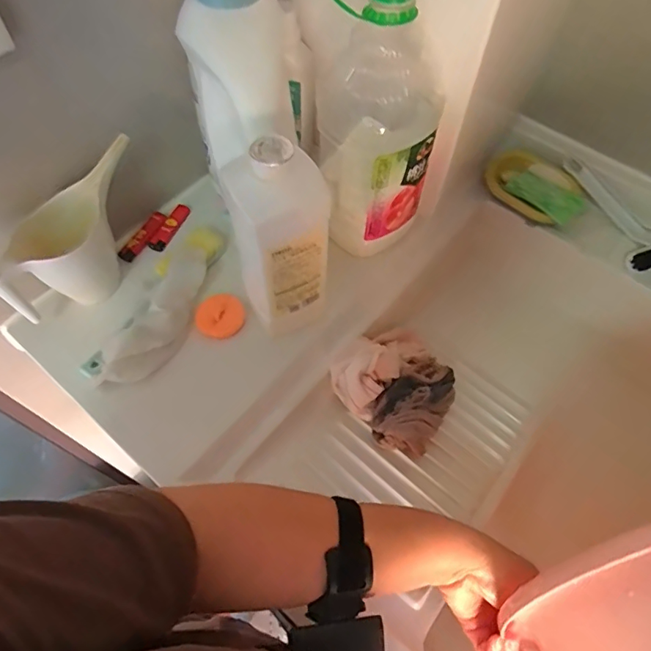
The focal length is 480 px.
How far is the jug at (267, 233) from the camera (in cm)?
47.2
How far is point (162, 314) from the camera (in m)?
0.514
